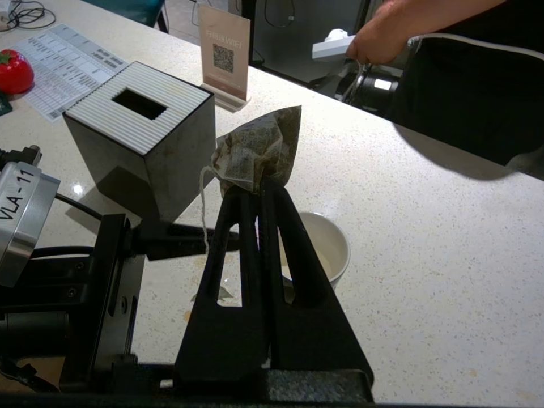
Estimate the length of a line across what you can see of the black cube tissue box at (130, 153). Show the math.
Physical size ≈ 19.2 cm
Endpoints: (112, 199), (164, 73)
Size in pixels = sqrt((164 - 112)^2 + (199 - 73)^2) = 136 px
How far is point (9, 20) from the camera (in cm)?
85.6
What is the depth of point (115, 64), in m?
0.76
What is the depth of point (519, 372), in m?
0.39
